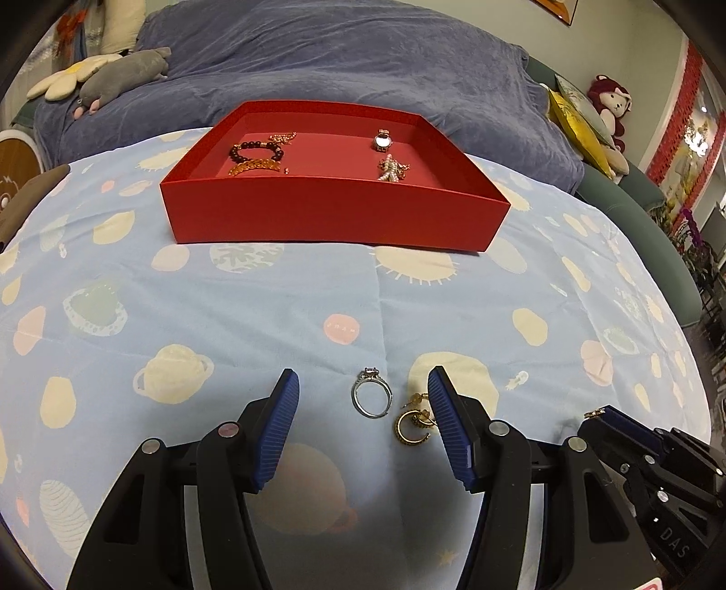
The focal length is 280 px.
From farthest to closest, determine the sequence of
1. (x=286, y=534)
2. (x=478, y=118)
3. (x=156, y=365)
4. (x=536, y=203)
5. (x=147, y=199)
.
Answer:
(x=478, y=118), (x=536, y=203), (x=147, y=199), (x=156, y=365), (x=286, y=534)

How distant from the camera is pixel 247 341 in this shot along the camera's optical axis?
0.134 meters

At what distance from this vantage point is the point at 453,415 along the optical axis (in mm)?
86

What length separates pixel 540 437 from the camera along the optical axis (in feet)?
0.418

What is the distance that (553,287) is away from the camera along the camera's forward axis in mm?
218

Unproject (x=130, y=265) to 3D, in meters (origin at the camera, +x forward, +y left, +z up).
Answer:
(0.144, 0.163, 0.028)

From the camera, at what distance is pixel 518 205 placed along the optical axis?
12.36 inches

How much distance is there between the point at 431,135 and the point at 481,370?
0.282 m

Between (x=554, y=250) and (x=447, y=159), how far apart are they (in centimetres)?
15.7

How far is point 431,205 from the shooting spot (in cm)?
17.3

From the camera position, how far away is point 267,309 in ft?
0.486

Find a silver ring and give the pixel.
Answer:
(372, 400)

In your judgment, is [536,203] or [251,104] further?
[536,203]

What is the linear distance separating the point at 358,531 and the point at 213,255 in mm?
176

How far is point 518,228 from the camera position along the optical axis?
10.54 inches

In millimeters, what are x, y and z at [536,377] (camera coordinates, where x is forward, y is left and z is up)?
(154, -111, -46)

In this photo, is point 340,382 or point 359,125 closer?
point 340,382

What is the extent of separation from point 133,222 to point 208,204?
99mm
